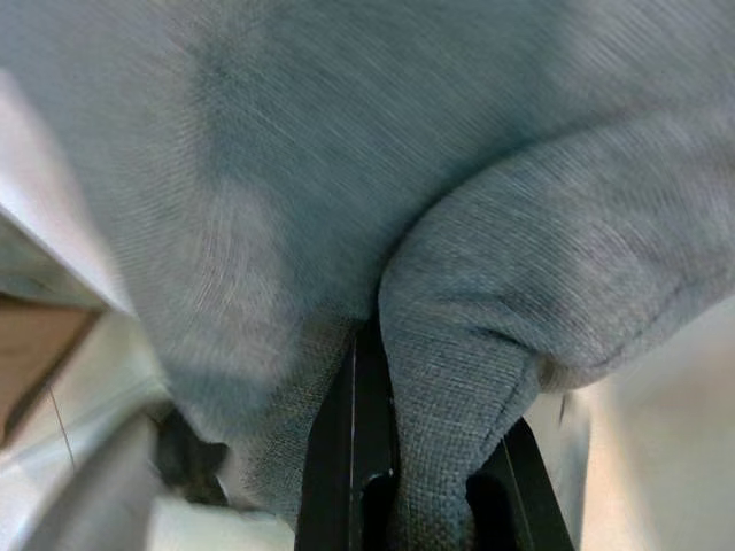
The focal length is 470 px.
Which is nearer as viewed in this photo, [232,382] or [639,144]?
[639,144]

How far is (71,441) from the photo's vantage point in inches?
33.27

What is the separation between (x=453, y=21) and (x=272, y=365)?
0.073m

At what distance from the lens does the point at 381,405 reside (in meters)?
0.072

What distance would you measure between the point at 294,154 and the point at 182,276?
37mm

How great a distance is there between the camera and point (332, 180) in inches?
3.34

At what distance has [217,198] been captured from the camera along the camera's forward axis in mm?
89

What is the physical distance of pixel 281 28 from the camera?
0.258ft

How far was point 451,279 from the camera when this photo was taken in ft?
0.239

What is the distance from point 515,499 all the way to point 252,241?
0.205 ft

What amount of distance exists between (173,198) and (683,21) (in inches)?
3.65

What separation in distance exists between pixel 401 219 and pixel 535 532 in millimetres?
52

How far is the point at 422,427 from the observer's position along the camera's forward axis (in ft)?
0.220

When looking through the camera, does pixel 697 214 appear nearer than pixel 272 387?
Yes

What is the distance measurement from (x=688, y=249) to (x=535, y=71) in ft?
0.122

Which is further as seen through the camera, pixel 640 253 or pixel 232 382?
pixel 232 382

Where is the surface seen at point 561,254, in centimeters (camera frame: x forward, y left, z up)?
(7.0, -2.9, 0.2)

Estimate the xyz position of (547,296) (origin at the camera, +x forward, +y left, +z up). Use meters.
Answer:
(0.070, -0.027, -0.004)

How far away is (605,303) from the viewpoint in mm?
69

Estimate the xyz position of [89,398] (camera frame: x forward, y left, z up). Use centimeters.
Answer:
(85.3, 50.8, -23.7)

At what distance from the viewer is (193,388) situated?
0.107 metres
